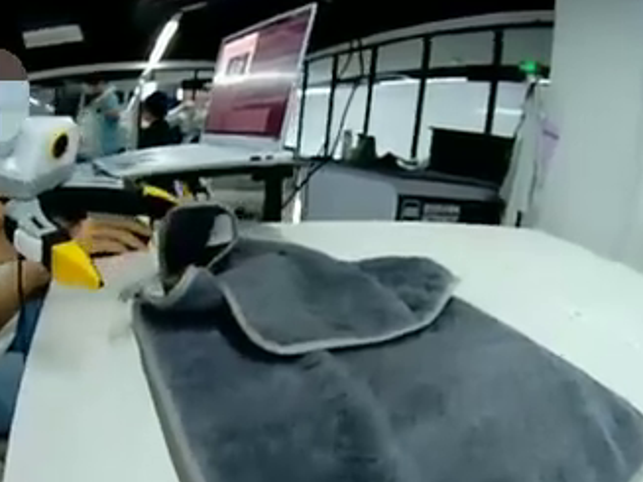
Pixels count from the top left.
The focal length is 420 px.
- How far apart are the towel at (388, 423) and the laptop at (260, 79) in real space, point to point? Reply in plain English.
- That's roughly 608 mm.
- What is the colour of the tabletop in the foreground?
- White.
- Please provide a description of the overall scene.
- A dark grey cloth with a lighter border lies partly folded on a white table, with white, black and yellow robotic equipment to its left. An open laptop stands behind it, and a person's hand is partly visible at the left. The background shows a large indoor workspace with glass panels, overhead lights and blurred figures.
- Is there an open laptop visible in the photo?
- Yes, there is.
